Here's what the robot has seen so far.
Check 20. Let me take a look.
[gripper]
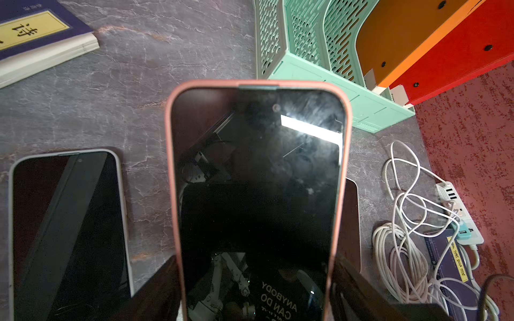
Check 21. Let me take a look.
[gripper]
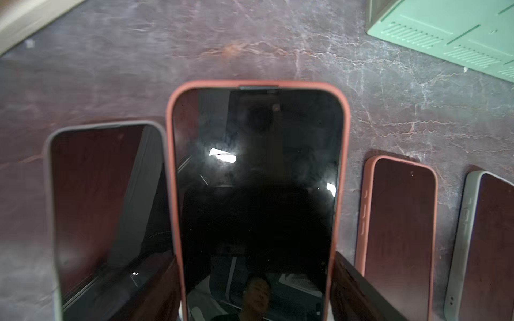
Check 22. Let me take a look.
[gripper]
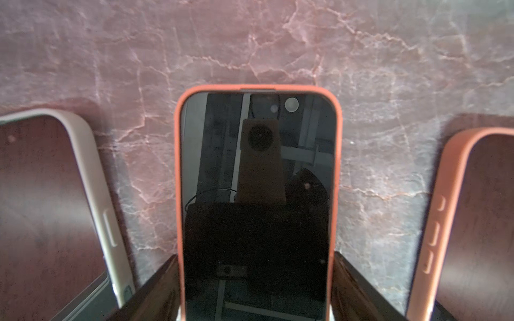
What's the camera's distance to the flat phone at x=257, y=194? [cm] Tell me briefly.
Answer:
Its depth is about 8.5cm.
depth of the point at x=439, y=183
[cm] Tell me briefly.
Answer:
Roughly 9.0cm.
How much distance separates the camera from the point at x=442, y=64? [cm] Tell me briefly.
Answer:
It's 8.8cm away.
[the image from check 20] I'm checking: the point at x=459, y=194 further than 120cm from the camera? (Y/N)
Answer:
N.
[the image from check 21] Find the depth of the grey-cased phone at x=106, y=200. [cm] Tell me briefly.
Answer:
It's about 12.2cm away.
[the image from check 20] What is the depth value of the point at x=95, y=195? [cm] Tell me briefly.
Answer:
Looks like 17.0cm.
